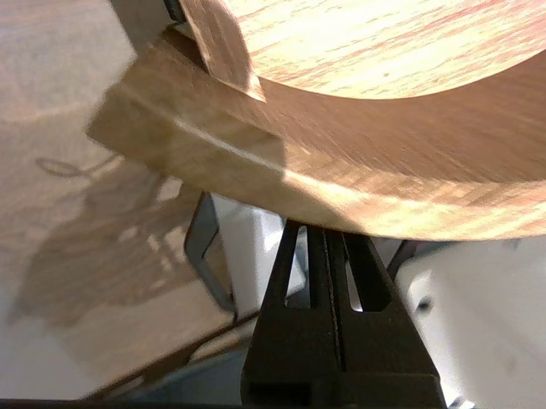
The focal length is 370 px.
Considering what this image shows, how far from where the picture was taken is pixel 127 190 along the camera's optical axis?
2.416 ft

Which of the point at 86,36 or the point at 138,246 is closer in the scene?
the point at 86,36

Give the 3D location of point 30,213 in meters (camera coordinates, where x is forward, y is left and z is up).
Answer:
(0.716, 0.453, -0.018)

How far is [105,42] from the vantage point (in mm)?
601

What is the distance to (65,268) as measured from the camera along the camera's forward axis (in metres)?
0.790

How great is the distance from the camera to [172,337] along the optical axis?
0.937 meters

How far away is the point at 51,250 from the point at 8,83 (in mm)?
327

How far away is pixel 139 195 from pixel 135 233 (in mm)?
90

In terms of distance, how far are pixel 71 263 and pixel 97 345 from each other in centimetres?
25.2

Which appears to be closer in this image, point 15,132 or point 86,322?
point 15,132

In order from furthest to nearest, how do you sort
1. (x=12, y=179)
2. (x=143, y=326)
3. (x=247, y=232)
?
1. (x=143, y=326)
2. (x=12, y=179)
3. (x=247, y=232)

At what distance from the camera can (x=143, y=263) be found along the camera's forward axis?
2.707 feet

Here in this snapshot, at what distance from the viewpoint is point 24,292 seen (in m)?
0.799

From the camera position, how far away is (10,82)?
0.597m

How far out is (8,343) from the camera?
0.777 m

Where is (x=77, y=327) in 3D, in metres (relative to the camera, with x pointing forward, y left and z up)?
(0.874, 0.452, -0.285)

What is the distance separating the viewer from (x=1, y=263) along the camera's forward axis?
75.3cm

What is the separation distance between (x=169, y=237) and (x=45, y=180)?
9.87 inches

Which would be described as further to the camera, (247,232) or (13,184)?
(13,184)

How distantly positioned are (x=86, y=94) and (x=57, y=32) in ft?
0.314

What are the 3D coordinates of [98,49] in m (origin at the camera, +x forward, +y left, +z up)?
(0.602, 0.276, 0.245)

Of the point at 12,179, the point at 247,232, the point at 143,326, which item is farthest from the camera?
the point at 143,326

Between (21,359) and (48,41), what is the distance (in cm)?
64.2
